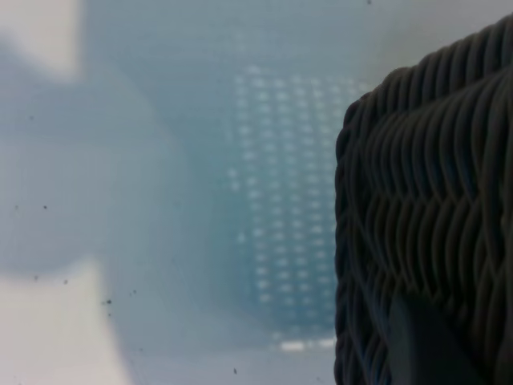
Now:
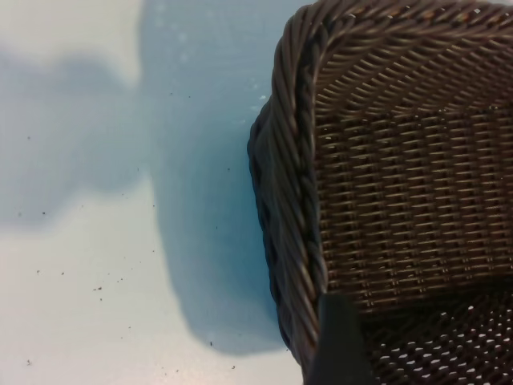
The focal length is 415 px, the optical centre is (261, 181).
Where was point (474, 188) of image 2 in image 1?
out of view
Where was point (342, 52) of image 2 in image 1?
moved
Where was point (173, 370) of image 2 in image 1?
out of view
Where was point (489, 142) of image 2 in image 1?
out of view
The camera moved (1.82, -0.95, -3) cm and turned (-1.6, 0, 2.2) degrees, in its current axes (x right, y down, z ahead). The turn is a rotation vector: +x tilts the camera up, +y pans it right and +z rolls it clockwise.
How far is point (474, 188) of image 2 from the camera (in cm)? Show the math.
Match in image 1: out of view, so can't triangulate
Estimated depth ≈ 17.7 cm
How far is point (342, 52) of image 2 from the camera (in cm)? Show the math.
Match in image 1: it moved, so can't triangulate
Estimated depth ≈ 12.8 cm
